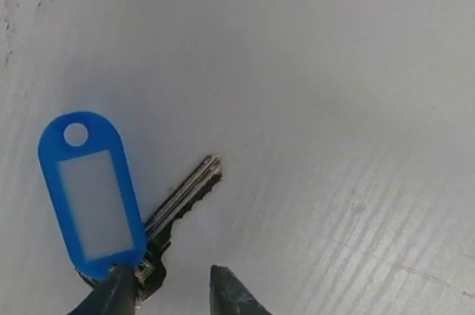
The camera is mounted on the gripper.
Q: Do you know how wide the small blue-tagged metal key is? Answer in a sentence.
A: The small blue-tagged metal key is roughly 21 mm across.
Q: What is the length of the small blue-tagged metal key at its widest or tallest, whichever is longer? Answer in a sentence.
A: Taking its longest dimension, the small blue-tagged metal key measures about 40 mm.
